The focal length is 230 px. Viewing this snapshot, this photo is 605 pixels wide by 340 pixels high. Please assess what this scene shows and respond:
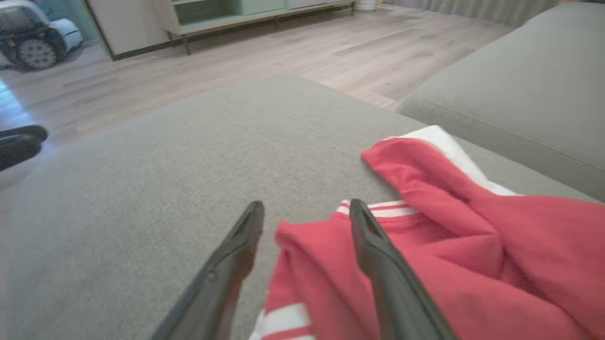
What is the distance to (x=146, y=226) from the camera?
0.670ft

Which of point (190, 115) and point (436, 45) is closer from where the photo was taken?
point (190, 115)

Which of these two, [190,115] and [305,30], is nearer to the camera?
[190,115]

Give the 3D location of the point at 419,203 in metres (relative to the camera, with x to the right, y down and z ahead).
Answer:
(0.090, 0.011, 0.178)

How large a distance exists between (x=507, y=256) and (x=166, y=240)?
0.241m

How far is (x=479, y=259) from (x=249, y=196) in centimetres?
17.6

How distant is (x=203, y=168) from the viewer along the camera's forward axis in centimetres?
25.1

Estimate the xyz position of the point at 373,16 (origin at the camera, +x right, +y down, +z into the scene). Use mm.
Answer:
(809, -1997, 2629)

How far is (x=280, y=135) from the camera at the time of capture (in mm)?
288

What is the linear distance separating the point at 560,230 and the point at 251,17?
2314 millimetres

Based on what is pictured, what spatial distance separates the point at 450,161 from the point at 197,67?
1.782m

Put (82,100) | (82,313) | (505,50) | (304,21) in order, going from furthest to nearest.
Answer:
(304,21), (82,100), (505,50), (82,313)

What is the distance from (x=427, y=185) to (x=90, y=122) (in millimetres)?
1474

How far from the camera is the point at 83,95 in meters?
1.313

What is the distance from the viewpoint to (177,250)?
0.609 ft

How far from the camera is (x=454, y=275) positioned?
111mm

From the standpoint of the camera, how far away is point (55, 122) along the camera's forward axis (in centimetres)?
110.4

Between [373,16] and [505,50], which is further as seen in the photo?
[373,16]

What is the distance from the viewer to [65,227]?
0.710 feet

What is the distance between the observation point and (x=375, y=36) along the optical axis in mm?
2002

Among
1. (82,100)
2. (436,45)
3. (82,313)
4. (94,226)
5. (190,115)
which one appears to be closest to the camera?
(82,313)

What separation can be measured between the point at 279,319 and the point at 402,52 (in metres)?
2.065

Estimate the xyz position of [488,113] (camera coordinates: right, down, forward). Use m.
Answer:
(0.321, -0.133, 0.395)
